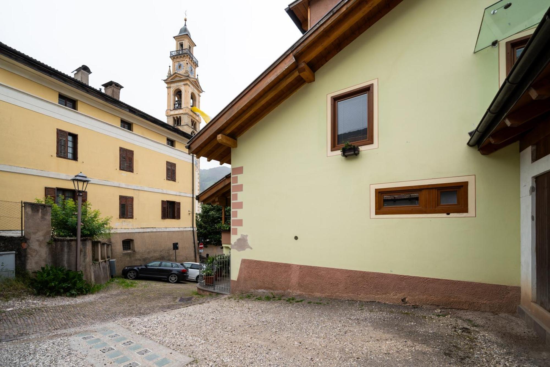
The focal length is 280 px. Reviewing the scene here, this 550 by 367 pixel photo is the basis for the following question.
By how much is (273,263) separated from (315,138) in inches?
141

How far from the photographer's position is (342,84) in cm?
713

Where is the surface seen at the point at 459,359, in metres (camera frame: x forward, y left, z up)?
(3.66, -2.37, -2.27)

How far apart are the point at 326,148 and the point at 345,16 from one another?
3068 mm

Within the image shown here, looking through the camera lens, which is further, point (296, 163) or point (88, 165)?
point (88, 165)

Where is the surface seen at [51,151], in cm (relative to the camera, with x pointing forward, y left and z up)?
(1539, 1213, 173)

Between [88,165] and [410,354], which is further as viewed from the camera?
[88,165]

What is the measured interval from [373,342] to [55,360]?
4.77m

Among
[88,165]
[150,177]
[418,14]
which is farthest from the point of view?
[150,177]

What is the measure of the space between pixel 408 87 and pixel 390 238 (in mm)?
3320

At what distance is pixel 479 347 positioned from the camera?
3924mm

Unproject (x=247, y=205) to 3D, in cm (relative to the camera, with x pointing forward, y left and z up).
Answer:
(850, 83, -67)

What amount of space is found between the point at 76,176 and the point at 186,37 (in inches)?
1593

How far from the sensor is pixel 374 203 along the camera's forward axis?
6.36 m

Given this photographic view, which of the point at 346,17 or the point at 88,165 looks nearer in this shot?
the point at 346,17

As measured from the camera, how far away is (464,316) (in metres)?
5.02

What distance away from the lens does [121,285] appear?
14461 mm

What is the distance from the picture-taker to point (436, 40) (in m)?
6.02

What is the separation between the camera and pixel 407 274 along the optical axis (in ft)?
19.3

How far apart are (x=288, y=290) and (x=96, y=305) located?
6.54 metres

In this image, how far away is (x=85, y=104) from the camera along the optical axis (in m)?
17.6

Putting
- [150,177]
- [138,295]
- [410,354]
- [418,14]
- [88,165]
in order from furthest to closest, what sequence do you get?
[150,177] > [88,165] > [138,295] > [418,14] > [410,354]

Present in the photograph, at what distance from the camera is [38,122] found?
14852mm
